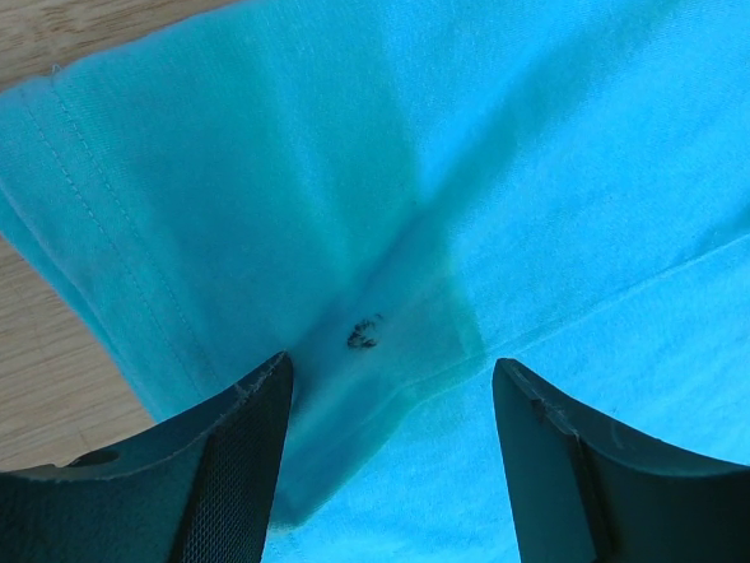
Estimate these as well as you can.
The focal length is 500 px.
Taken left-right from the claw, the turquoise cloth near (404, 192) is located 0.3 cm right.
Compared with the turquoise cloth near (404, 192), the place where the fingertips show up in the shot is lower.
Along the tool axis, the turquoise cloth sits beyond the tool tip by 3.6 cm.
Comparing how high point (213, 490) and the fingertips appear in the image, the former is lower.
